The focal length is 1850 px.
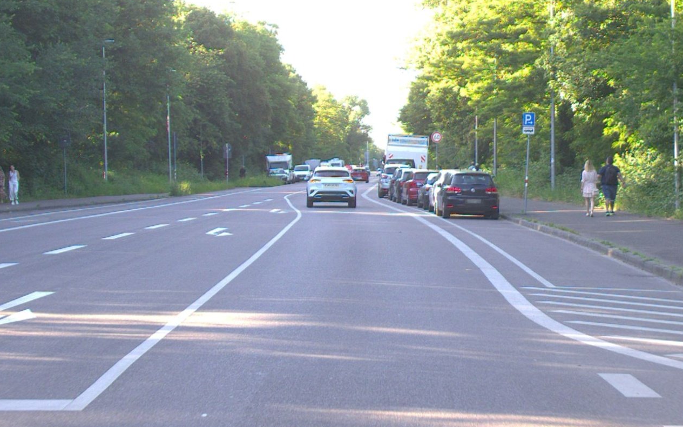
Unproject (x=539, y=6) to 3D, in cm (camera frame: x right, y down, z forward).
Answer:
(812, -840, 7540)

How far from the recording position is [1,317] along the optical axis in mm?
18280

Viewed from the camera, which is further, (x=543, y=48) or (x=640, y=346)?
(x=543, y=48)

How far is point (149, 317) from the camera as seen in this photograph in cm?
1836

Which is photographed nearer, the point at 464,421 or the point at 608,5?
the point at 464,421

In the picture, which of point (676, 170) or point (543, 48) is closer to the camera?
point (676, 170)

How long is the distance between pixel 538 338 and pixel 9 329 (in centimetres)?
483

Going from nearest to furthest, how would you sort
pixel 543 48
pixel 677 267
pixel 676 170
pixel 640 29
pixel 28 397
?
pixel 28 397 < pixel 677 267 < pixel 676 170 < pixel 640 29 < pixel 543 48

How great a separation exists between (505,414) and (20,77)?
64.6m

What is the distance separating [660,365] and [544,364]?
99 cm

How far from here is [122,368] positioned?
45.3 ft

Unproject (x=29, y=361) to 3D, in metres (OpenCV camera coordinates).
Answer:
(-2.40, 1.13, 14.35)

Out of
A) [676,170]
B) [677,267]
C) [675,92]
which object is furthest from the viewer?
[676,170]

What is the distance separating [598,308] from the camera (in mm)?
21086

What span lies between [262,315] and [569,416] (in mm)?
7355

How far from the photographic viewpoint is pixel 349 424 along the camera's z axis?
10993 millimetres

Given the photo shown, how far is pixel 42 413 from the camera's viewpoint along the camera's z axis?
37.3ft

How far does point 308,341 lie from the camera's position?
1590cm

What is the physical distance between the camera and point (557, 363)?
48.7ft

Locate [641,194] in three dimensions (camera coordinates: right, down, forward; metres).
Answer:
(9.47, -0.59, 58.16)

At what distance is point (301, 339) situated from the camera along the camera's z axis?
52.6 feet

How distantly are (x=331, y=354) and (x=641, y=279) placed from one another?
13.1 m

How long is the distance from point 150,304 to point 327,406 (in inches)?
324
